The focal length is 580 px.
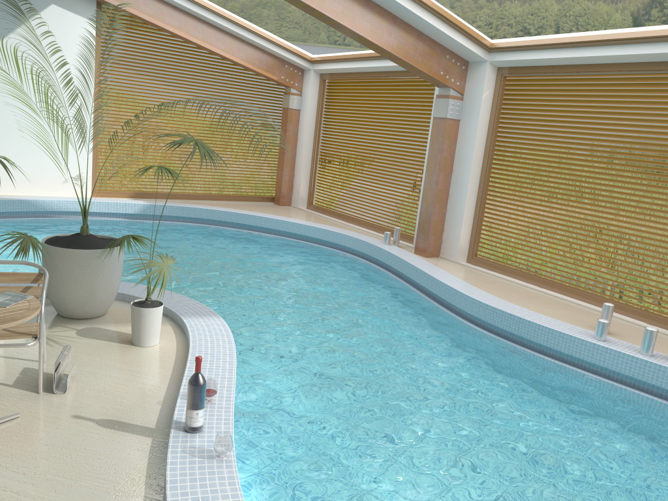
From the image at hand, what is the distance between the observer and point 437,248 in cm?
934

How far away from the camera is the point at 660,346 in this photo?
19.8ft

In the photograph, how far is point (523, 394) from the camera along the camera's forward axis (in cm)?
508

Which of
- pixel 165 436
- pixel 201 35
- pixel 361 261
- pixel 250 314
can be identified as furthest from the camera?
pixel 201 35

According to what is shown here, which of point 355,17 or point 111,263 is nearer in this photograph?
point 111,263

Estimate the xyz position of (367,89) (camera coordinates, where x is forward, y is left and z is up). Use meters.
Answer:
(11.72, -0.68, 3.26)

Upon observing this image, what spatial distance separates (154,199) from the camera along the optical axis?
1198 cm

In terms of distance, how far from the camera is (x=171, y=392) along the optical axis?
12.6 feet

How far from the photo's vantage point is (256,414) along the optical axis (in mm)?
4208

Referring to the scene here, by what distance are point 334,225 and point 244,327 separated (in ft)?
18.7

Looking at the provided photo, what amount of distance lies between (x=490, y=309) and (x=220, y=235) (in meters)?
5.57

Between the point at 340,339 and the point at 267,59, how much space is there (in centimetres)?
822

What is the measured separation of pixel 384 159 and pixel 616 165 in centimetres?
472

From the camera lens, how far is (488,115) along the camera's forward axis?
28.7 feet

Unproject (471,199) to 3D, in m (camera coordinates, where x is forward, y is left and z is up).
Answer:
(8.96, -2.13, 0.79)

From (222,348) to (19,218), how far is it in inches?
285

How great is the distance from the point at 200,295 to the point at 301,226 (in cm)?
411

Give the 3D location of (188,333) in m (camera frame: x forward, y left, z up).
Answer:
(4.73, 1.19, -0.67)

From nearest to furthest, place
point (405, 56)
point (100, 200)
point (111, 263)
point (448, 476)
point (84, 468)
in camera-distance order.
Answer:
point (84, 468) < point (448, 476) < point (111, 263) < point (405, 56) < point (100, 200)

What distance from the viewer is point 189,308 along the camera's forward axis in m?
5.30

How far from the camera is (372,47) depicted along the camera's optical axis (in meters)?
8.00

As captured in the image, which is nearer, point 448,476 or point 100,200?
point 448,476

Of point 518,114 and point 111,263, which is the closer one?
point 111,263
